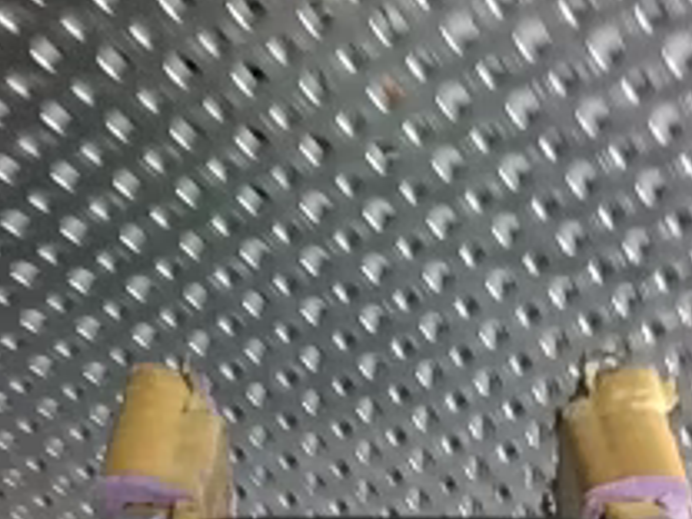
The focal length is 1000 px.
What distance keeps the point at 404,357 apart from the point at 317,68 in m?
0.107

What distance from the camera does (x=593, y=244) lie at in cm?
30.6

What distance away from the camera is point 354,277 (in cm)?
32.7

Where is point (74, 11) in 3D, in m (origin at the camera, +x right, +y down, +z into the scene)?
(-0.078, -0.072, 0.293)

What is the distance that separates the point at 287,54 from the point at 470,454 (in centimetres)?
15.9

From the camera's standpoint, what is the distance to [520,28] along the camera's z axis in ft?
0.896

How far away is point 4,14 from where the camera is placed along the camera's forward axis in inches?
11.74

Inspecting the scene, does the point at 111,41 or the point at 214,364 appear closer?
the point at 111,41

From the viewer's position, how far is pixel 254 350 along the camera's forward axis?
0.353m

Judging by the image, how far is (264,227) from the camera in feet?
1.058

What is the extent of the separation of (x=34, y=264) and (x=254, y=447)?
104 millimetres

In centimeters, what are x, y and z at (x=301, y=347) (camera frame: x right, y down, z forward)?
(-1.5, 3.0, 34.6)

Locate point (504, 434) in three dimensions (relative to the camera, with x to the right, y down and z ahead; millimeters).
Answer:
(56, 62, 352)

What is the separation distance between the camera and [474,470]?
367mm

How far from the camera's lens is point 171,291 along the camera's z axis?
1.124 feet

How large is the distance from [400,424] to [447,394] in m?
0.022

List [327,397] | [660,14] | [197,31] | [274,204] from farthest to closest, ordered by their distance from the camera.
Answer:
[327,397] → [274,204] → [197,31] → [660,14]

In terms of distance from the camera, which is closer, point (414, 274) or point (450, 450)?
point (414, 274)

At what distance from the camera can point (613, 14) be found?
0.875 feet

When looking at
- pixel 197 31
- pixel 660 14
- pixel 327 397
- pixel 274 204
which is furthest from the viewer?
pixel 327 397

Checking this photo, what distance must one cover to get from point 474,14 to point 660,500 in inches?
7.16

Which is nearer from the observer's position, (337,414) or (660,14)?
(660,14)

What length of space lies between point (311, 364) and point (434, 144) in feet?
0.318
